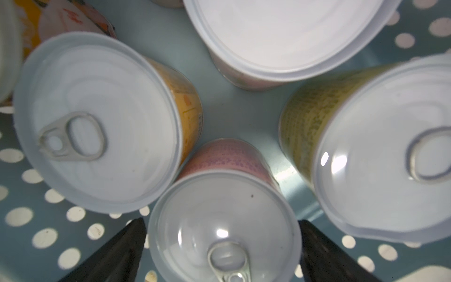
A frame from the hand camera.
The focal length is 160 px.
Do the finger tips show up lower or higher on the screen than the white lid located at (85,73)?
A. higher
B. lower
B
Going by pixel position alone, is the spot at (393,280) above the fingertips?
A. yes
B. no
B
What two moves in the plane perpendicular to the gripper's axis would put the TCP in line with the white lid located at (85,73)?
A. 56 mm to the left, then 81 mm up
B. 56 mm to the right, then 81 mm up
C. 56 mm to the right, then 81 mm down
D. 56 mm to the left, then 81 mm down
A
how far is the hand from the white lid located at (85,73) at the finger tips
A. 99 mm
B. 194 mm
A
